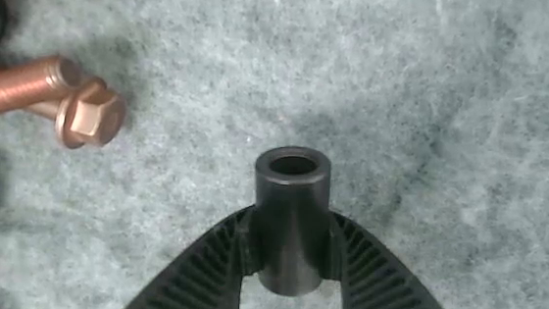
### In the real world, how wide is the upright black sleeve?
~1.9 centimeters

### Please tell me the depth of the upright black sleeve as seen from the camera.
~10.7 centimeters

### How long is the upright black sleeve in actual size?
~4.0 centimeters

